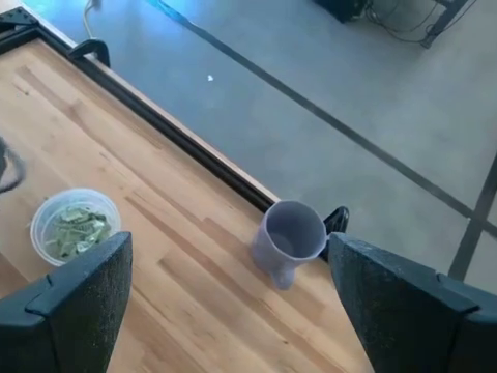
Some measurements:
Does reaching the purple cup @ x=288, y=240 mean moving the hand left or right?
Right
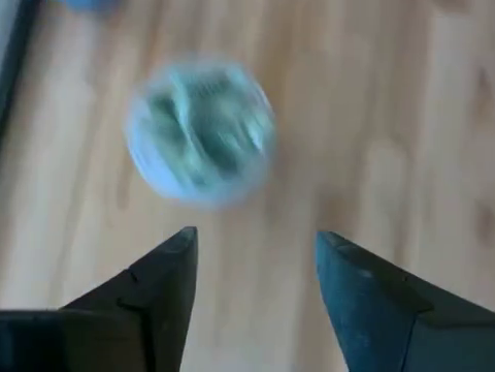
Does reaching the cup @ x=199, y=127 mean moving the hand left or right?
Left
